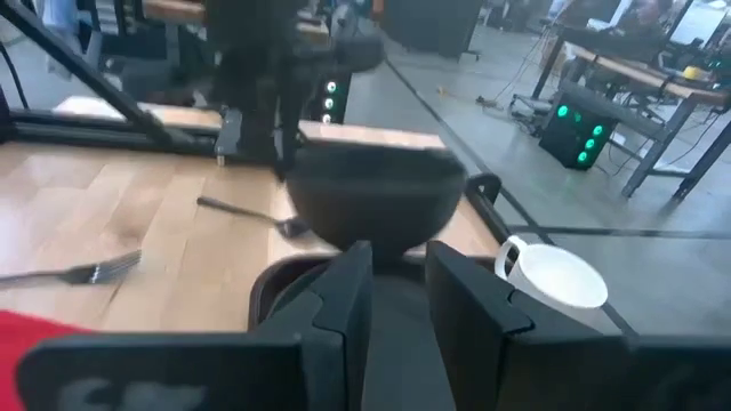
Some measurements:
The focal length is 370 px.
Input: Where should a robot be, left or right of the red napkin at x=26, y=330, to pull it away from the side edge of the picture it's nearest?
Output: Right.
Input: If this photo were flipped vertically, which side of the spoon at x=292, y=228 would the fork at x=97, y=273 appear on, left or right?
Output: Left.
Input: To separate the spoon at x=292, y=228 from the fork at x=97, y=273 by inserting the gripper between them, on which side of the fork at x=97, y=273 does it enter in the image, right or left?
Output: Right.
